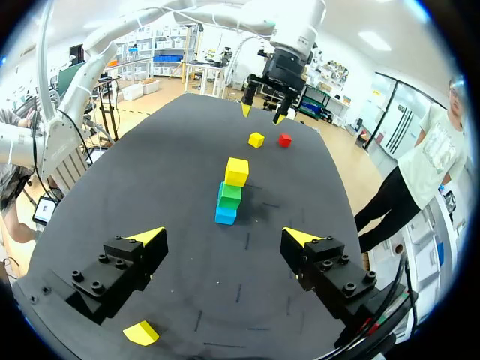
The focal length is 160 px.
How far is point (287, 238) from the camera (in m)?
0.096
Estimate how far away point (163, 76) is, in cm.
366.8
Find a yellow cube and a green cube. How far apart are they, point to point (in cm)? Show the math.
Yellow cube: pixel (237, 168), depth ≈ 23.1 cm
Green cube: pixel (229, 194), depth ≈ 23.3 cm
Difference in the image plane ≈ 4.0 cm
Depth difference = 23.3 − 23.1 = 0.2 cm
Distance = √(difference in the image plane² + depth difference²) = √(4.0² + 0.2²) = 4.0 cm
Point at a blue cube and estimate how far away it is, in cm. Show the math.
Pixel: (226, 217)
Edge pixels: (215, 214), (234, 218)
Size in the image = √((234 − 215)² + (218 − 214)²) = 19 px
Actual size ≈ 3.1 cm
Depth = focal length × actual size / size in the image = 160 × 3.1 / 19 = 26.1 cm
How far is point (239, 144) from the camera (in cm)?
43.8
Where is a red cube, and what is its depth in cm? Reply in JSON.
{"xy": [283, 140], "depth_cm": 46.7}
